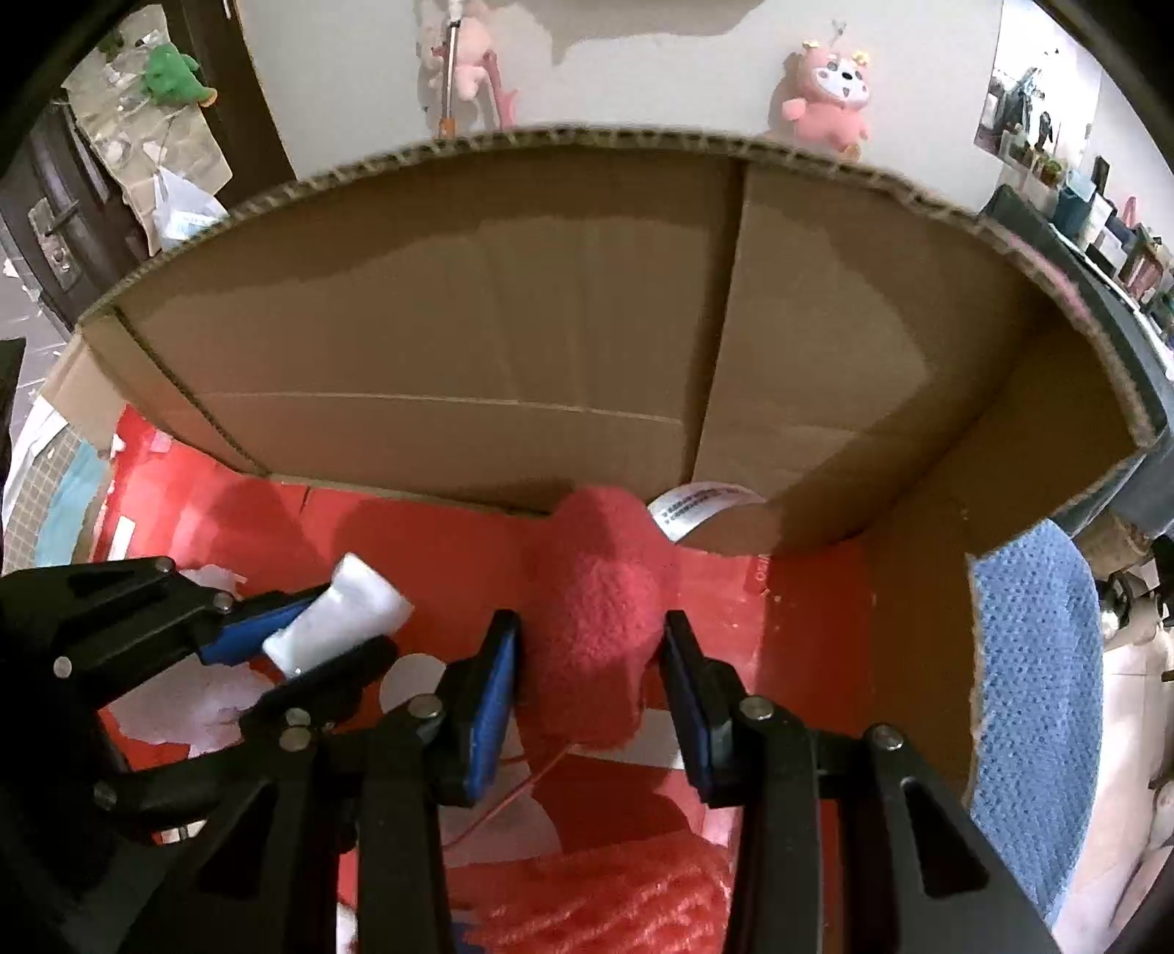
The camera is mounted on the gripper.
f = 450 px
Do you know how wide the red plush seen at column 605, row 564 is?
about 1.3 inches
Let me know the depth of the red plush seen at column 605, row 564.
about 4.3 inches
